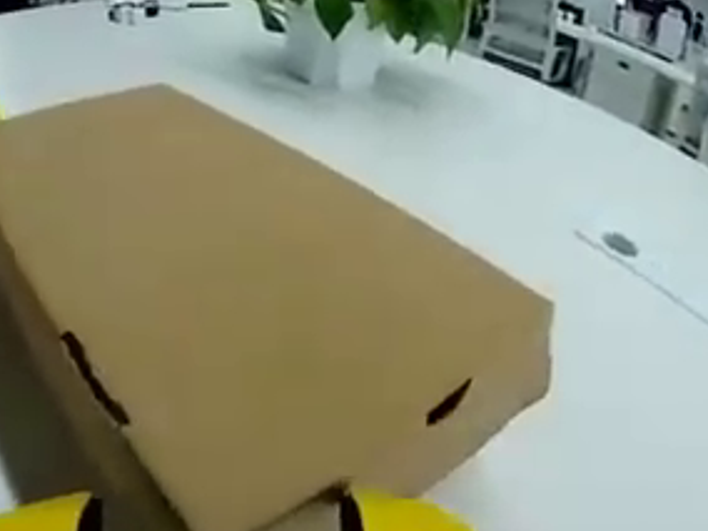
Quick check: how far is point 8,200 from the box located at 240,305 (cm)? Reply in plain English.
The Euclidean distance from point 8,200 to the box located at 240,305 measures 11.3cm.
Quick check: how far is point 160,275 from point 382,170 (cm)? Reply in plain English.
The Euclidean distance from point 160,275 to point 382,170 measures 36.4cm.
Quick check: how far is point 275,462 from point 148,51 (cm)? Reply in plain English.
The Euclidean distance from point 275,462 to point 148,51 measures 86.5cm.
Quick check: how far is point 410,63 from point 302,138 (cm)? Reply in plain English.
The Euclidean distance from point 410,63 to point 302,138 measures 49.2cm.
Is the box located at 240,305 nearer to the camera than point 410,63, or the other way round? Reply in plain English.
From the camera's viewpoint, the closer of point 410,63 and the box located at 240,305 is the box located at 240,305.
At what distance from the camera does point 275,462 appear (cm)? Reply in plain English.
Point 275,462 has a depth from the camera of 11.2cm.
